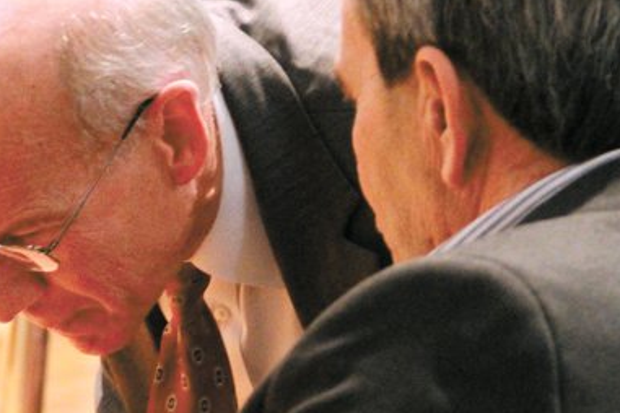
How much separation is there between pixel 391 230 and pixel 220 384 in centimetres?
47

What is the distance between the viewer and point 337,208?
1580 millimetres

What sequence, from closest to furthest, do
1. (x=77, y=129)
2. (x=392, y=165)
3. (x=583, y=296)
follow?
(x=583, y=296) → (x=392, y=165) → (x=77, y=129)

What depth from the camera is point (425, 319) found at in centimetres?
88

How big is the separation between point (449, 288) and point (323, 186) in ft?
2.35

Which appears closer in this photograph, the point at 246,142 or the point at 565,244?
the point at 565,244

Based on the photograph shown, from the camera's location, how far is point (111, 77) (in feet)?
4.85

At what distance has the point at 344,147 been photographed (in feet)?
5.20

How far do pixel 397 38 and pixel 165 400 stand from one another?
614 mm

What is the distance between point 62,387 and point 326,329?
4.00 meters

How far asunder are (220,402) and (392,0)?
61 centimetres

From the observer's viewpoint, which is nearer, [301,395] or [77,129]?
[301,395]

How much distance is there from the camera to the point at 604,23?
3.32 ft

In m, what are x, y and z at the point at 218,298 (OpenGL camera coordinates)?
(-0.08, -0.08, -1.68)

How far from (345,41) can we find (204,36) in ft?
1.45

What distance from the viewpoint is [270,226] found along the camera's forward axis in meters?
1.58

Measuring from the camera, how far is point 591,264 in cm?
91

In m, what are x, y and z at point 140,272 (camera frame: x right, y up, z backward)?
(-0.14, -0.05, -1.57)

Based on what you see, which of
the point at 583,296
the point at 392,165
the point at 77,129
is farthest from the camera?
the point at 77,129

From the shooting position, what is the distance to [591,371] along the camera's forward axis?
0.87 meters

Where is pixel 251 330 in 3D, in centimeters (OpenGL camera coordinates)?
(-5, -11, -169)

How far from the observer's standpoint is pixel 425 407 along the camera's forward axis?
87cm
